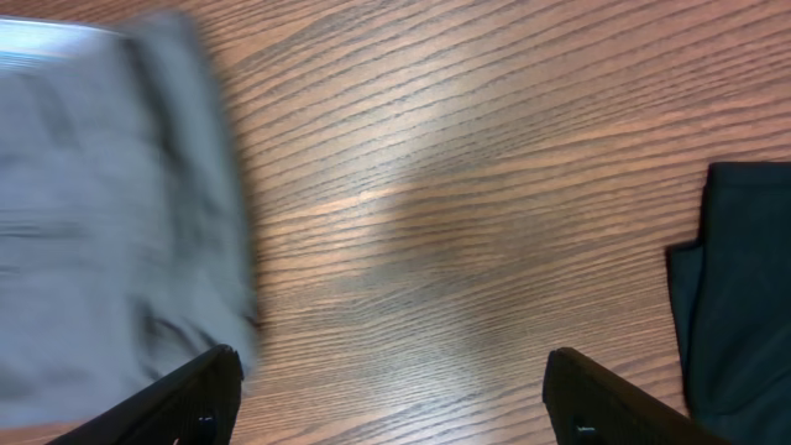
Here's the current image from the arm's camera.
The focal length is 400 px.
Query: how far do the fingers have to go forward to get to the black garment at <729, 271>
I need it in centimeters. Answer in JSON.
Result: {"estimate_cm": 15.3}
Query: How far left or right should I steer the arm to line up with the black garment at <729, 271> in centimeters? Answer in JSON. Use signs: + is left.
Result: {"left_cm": -22.1}
